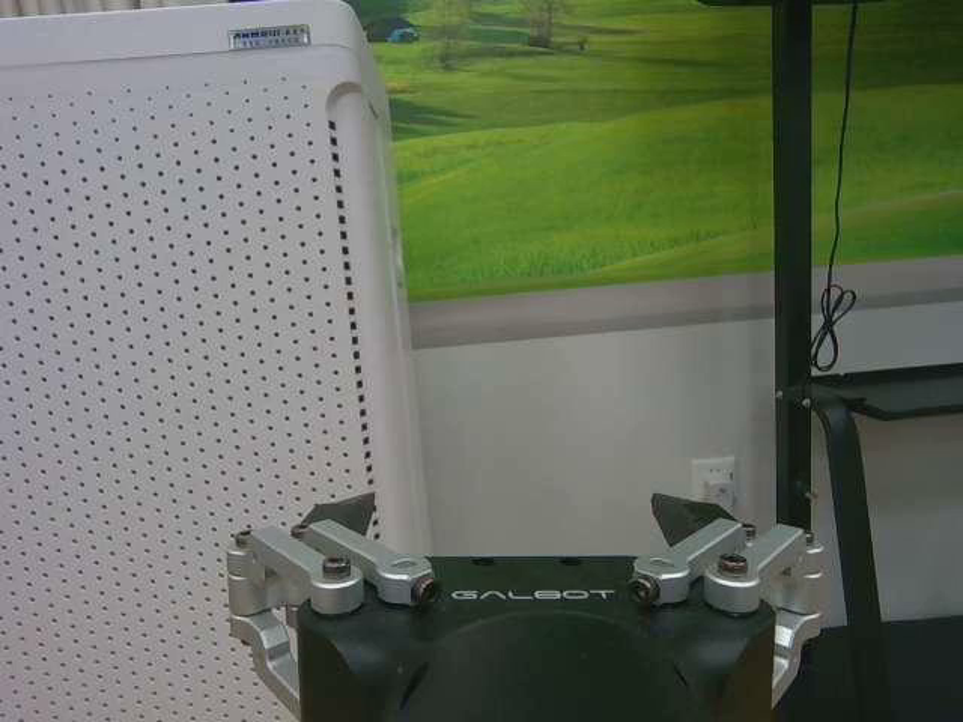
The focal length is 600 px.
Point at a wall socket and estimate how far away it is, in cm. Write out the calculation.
Pixel: (713, 474)
Edges: (693, 485), (735, 484)
Apparent size = sqrt((735 - 693)^2 + (485 - 484)^2) = 42 px
True size: about 7.8 cm
Distance = focal length * true size / apparent size = 600 * 7.8 / 42 = 111.4 cm
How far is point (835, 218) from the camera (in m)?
1.058
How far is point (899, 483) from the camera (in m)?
1.136
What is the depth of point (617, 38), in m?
1.009
